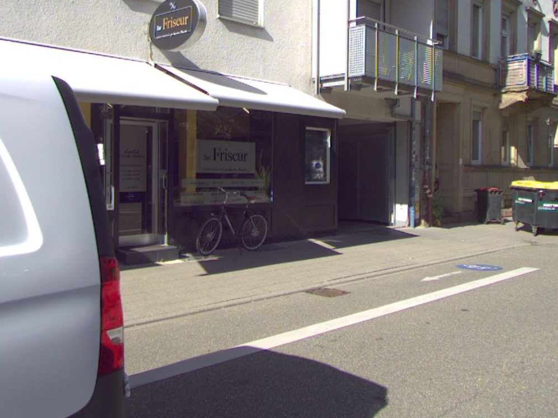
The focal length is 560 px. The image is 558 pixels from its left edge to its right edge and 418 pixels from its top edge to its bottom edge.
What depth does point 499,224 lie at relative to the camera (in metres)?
16.8

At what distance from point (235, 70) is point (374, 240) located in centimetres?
477

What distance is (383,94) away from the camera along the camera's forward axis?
1410 centimetres

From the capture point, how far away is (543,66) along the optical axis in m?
19.5

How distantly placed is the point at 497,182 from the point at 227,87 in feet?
43.9

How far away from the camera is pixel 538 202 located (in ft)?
50.9

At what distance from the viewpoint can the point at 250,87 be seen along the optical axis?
9.44 metres

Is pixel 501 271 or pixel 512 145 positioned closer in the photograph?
pixel 501 271

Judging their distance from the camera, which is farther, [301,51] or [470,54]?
[470,54]

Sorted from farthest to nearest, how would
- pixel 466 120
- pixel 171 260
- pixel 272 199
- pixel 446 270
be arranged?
1. pixel 466 120
2. pixel 272 199
3. pixel 446 270
4. pixel 171 260

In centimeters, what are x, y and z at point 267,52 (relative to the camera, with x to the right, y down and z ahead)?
(-23, -302, 1108)

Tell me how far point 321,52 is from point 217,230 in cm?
463

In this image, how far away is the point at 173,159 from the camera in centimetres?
943

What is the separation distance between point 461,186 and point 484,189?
2.21 ft

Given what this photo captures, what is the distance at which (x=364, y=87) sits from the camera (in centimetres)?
1278

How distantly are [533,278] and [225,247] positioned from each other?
494 cm

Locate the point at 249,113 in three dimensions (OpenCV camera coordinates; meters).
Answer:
(-0.60, -1.87, 11.29)

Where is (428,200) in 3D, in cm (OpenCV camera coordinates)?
(401, -25, 1601)

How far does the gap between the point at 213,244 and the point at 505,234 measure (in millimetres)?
8348

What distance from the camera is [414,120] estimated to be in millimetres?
15439

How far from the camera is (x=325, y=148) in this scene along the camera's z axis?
42.1 feet

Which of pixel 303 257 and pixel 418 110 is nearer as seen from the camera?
pixel 303 257

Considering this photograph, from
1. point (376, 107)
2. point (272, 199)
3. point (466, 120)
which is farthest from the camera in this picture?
point (466, 120)
